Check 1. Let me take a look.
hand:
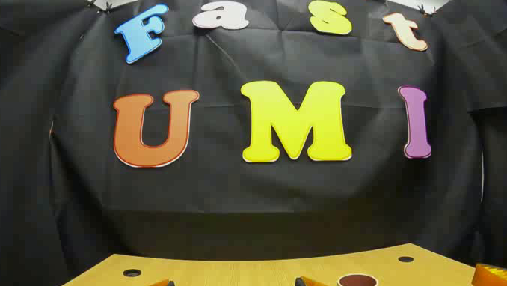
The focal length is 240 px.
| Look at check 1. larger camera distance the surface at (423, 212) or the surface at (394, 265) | surface at (423, 212) |
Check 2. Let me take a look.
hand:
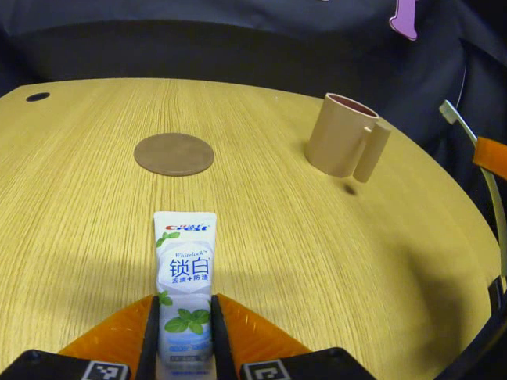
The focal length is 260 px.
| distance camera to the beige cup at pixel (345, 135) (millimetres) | 287 |
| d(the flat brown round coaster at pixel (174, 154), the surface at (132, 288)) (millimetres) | 185 |
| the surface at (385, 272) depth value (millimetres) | 218 |
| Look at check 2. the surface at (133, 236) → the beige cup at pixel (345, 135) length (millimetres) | 262 |
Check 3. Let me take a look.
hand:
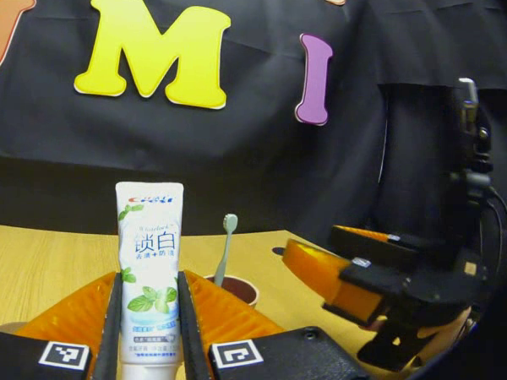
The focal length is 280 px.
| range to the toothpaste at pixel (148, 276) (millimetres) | 116 |
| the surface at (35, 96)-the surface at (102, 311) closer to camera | surface at (102, 311) |
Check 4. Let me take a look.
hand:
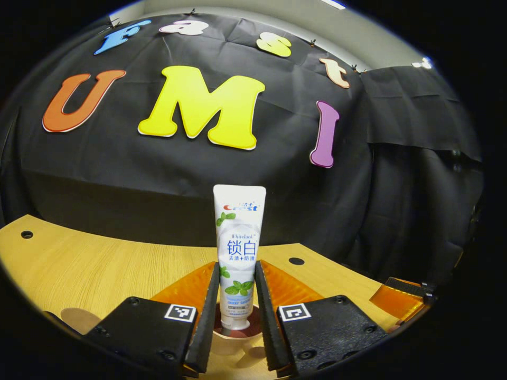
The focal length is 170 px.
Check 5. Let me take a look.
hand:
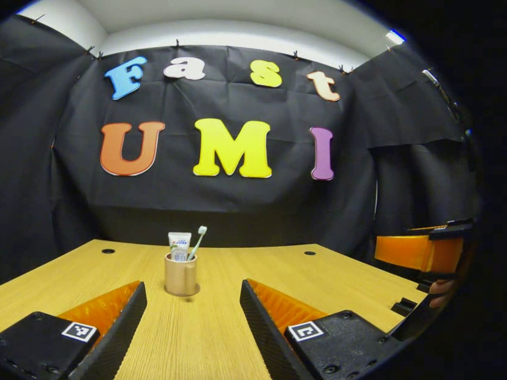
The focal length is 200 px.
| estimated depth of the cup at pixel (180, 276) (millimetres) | 360 |
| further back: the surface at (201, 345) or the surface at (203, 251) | surface at (203, 251) |
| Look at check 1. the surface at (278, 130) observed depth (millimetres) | 718 |
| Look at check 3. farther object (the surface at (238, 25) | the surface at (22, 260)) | surface at (238, 25) |
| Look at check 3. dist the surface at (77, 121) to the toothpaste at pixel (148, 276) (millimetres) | 462 |
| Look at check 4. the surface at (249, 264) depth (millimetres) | 118 |
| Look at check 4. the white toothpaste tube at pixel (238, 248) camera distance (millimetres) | 118 |
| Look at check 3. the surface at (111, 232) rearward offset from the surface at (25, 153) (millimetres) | 150 |
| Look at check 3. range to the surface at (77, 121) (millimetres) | 421 |
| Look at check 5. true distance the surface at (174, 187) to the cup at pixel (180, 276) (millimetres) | 465 |
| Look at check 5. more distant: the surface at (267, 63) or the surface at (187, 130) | surface at (267, 63) |
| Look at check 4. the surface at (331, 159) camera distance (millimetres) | 607 |
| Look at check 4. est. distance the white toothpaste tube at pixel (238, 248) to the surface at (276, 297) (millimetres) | 51 |
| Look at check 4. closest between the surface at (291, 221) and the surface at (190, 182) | surface at (190, 182) |
